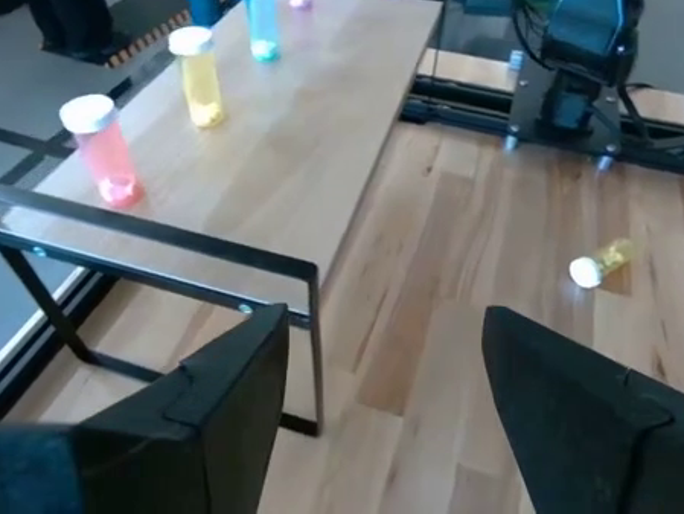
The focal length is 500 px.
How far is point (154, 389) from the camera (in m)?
0.067
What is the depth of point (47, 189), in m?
0.307
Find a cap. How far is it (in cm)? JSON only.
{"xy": [189, 40], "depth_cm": 31.4}
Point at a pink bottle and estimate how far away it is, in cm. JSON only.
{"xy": [89, 115], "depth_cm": 25.8}
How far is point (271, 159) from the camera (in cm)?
32.9
